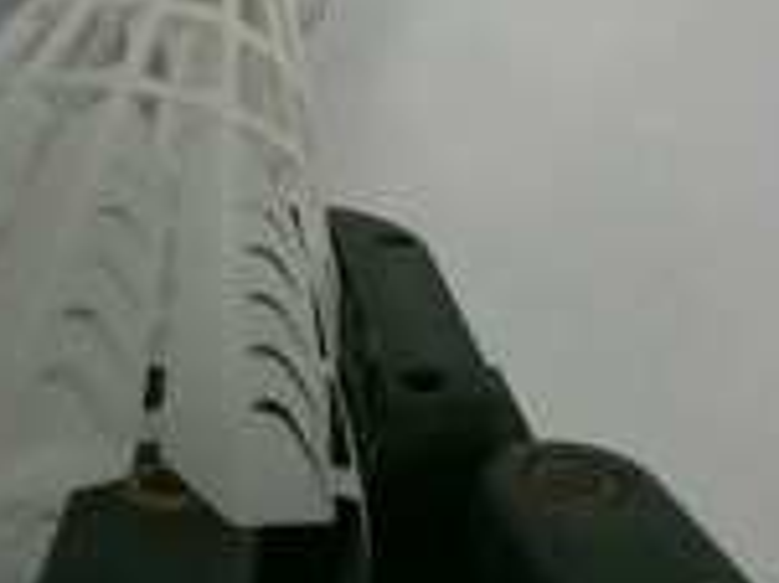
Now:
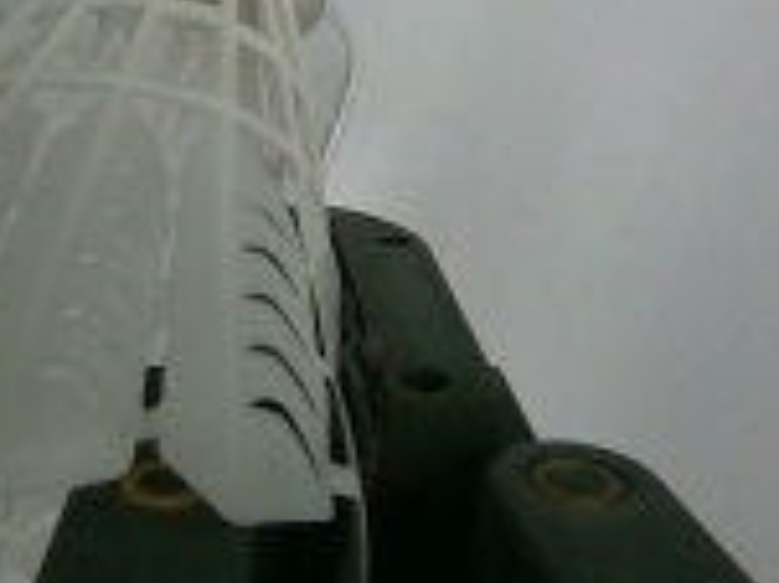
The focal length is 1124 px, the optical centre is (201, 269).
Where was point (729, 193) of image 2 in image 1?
out of view
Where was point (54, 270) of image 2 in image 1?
moved
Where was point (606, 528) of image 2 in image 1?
on the gripper
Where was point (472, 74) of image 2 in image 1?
out of view
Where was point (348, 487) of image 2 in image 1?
on the gripper
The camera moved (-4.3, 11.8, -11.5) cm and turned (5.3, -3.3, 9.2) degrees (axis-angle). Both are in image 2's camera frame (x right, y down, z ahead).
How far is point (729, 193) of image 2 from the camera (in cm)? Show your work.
Same point in image 1: out of view, so can't triangulate
Depth by eye: about 24.5 cm
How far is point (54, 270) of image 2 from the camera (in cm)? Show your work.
Same point in image 1: it moved, so can't triangulate
Depth by eye: about 8.7 cm
